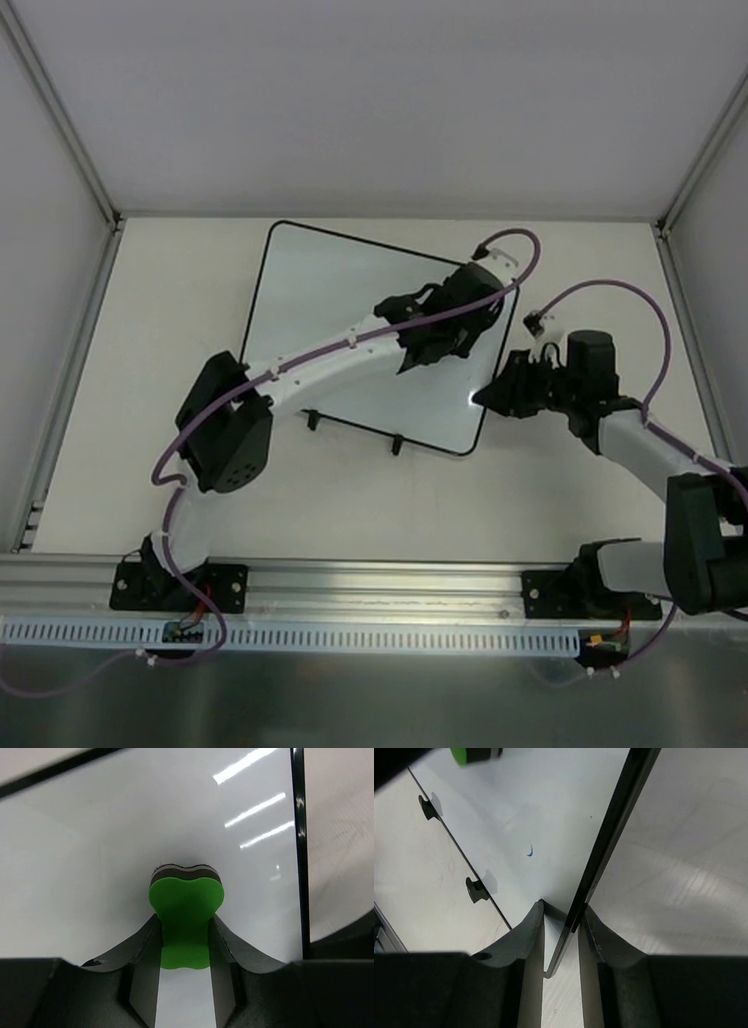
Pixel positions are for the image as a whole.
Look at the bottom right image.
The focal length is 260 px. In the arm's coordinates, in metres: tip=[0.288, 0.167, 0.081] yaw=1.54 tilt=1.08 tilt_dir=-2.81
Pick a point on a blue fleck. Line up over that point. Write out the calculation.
Blue fleck: pixel (530, 853)
Going straight down, the gripper lands at: (564, 912)
Offset right in the image ≈ -0.023 m
Offset up in the image ≈ 0.037 m
Image right, in the arm's axes = (cos(yaw), sin(yaw)) = (cos(1.54), sin(1.54)) = (0.031, 1.000)
Image up, in the arm's axes = (-sin(yaw), cos(yaw)) = (-1.000, 0.031)
Move = offset right * image right + offset up * image up = -0.023 * (0.031, 1.000) + 0.037 * (-1.000, 0.031) = (-0.038, -0.022) m
New position = tip + move = (0.288, 0.167) + (-0.038, -0.022) = (0.250, 0.145) m
Distance to move = sqrt((-0.038)^2 + (-0.022)^2) = 0.044 m
Lined up before the move (within 0.02 m)? 0.044 >= 0.02, so no
